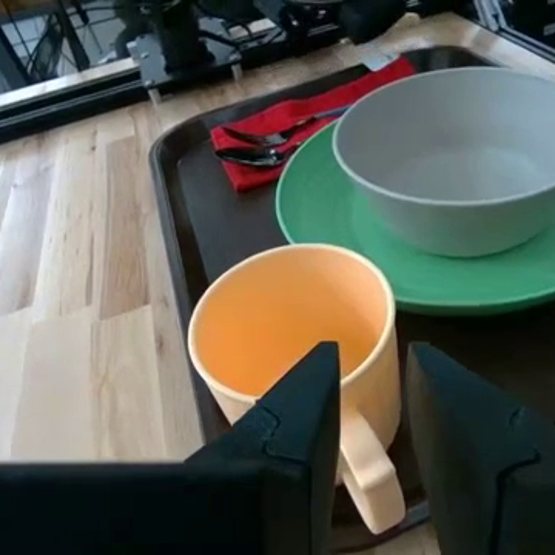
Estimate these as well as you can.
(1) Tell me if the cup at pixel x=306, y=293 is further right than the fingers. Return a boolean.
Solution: false
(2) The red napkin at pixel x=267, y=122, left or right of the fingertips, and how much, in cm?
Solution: 8.1 cm to the left
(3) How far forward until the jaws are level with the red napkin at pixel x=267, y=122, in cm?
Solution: 43.9 cm
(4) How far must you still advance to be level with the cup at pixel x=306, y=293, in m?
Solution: 0.136 m
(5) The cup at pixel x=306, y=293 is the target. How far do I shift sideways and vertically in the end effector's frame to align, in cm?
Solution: 2.5 cm to the left, then 3.5 cm down
